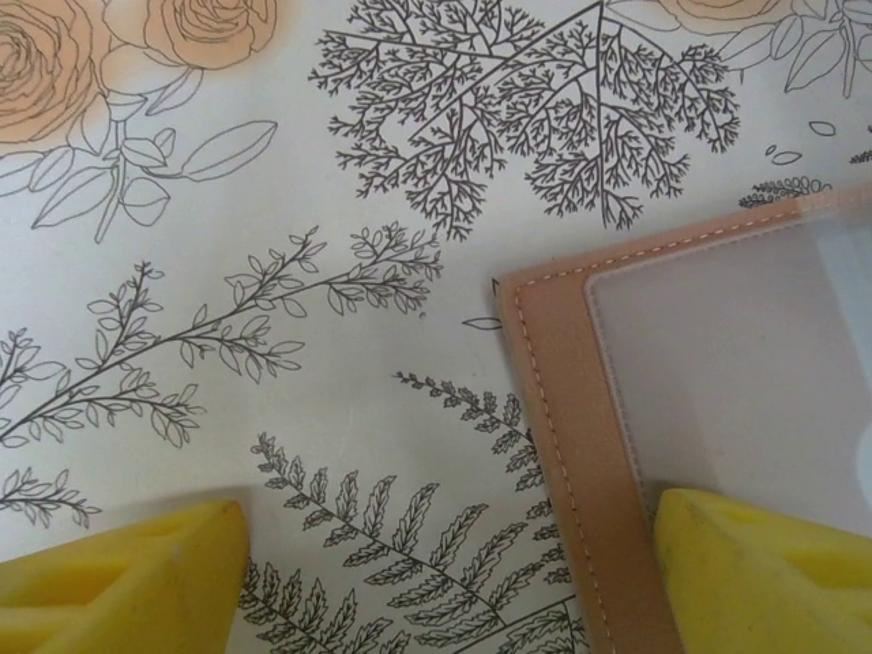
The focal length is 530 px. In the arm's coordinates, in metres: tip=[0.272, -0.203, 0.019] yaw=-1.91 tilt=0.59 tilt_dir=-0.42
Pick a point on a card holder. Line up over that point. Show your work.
Card holder: pixel (698, 357)
Where the gripper would land: (449, 516)
Error right in the image ≈ 0.049 m
Error up in the image ≈ 0.028 m
Image right, in the arm's axes = (cos(yaw), sin(yaw)) = (cos(-1.91), sin(-1.91)) = (-0.333, -0.943)
Image up, in the arm's axes = (-sin(yaw), cos(yaw)) = (0.943, -0.333)
Move = error right × image right + error up × image up = 0.049 × (-0.333, -0.943) + 0.028 × (0.943, -0.333) = (0.010, -0.056) m
Target = tip + move = (0.272, -0.203) + (0.010, -0.056) = (0.282, -0.259) m
Length of the move = √(0.010² + (-0.056)²) = 0.057 m
Lined up already (within 0.02 m)? 0.057 ≥ 0.02, so no
